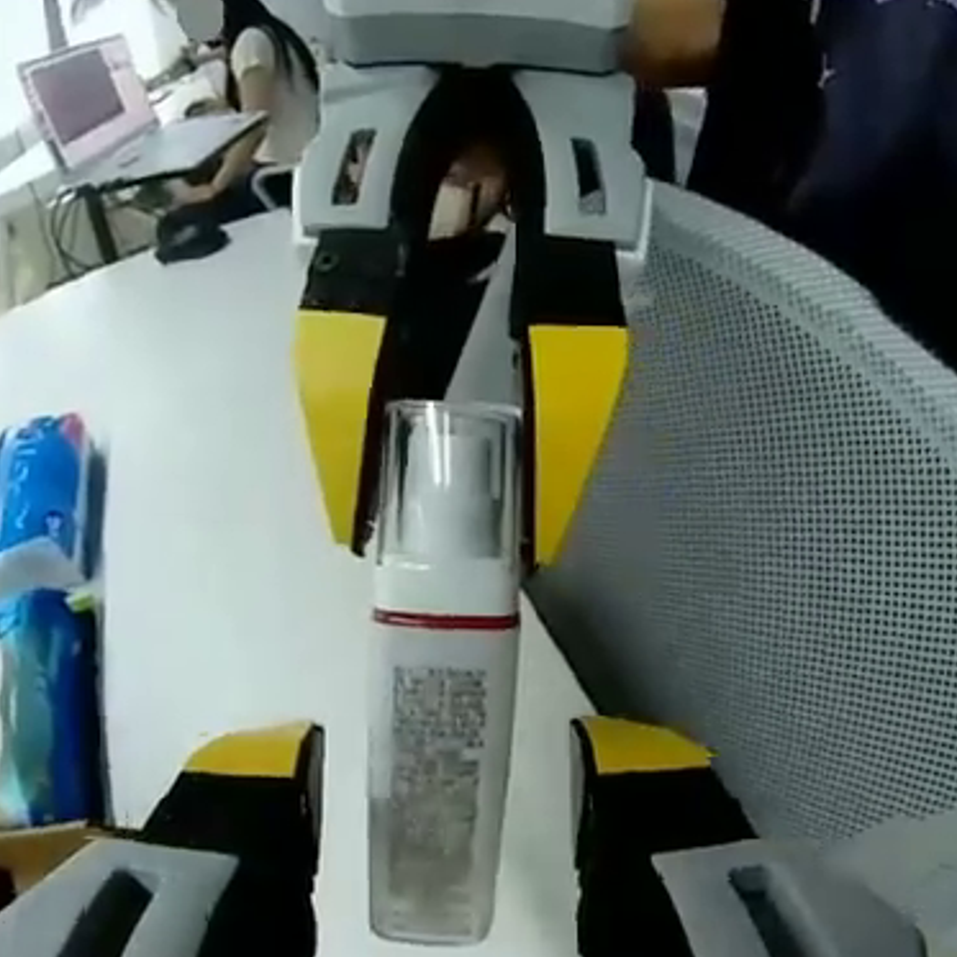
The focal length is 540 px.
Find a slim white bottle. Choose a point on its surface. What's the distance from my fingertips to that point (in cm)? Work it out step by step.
Where the fingertips would meet: at (426, 698), depth ≈ 12.4 cm
Slim white bottle: at (442, 717), depth ≈ 9.1 cm
Forward = object depth − fingertip depth = 9.1 − 12.4 = -3.3 cm
Right of the fingertips ≈ 0.3 cm
Down from the fingertips ≈ -1.0 cm
Straight-line distance = √(forward² + right² + down²) = √((-3.3)² + 0.3² + (-1.0)²) = 3.5 cm
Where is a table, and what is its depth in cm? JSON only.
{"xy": [206, 614], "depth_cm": 29.5}
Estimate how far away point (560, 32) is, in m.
0.10
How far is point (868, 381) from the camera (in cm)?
16.5
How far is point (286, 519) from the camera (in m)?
0.34
